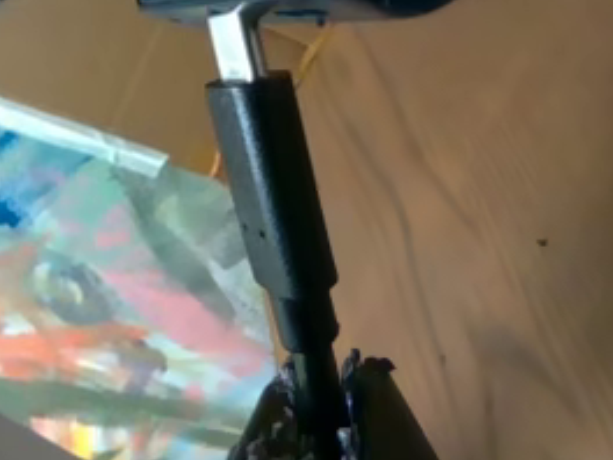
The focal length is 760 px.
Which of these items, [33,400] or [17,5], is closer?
[17,5]

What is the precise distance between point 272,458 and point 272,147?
3.3cm

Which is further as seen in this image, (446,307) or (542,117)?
(446,307)

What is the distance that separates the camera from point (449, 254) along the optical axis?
53.1 cm

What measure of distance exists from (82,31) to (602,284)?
64.2 centimetres

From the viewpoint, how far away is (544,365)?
1.382 ft

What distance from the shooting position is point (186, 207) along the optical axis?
3.330 feet

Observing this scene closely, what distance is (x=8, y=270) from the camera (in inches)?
40.46

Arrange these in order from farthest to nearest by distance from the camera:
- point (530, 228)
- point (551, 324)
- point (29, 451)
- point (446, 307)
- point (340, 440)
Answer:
point (446, 307) > point (530, 228) > point (551, 324) > point (29, 451) > point (340, 440)

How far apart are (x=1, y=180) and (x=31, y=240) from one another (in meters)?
0.099

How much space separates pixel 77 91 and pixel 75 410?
0.552 m

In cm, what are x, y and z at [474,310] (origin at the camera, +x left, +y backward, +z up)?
(-10.8, -48.9, -5.0)

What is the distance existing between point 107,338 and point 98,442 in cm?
21.9

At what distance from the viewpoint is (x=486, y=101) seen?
0.542 m

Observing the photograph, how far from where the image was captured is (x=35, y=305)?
3.507 feet

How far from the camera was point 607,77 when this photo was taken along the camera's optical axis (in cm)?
43.7

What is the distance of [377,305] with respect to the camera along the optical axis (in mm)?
595

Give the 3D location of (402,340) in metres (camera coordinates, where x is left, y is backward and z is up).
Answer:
(-0.069, -0.552, -0.078)

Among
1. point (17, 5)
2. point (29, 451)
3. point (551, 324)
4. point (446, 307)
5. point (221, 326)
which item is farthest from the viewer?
point (221, 326)

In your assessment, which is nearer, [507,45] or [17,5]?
[507,45]

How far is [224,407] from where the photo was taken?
1.241 metres

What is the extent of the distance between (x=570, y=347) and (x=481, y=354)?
71mm

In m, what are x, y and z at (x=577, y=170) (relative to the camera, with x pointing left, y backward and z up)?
(-0.158, -0.439, 0.035)
